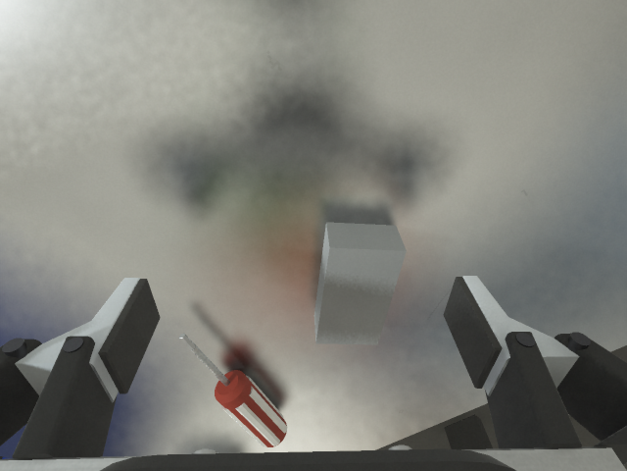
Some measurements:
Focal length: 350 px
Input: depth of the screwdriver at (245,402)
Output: 7.6in.
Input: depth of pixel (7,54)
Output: 4.2in.
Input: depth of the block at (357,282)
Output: 5.7in.
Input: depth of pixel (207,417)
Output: 9.3in.
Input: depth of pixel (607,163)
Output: 5.4in.
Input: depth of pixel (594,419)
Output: 3.7in.
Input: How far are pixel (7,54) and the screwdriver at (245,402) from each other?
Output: 7.1in.
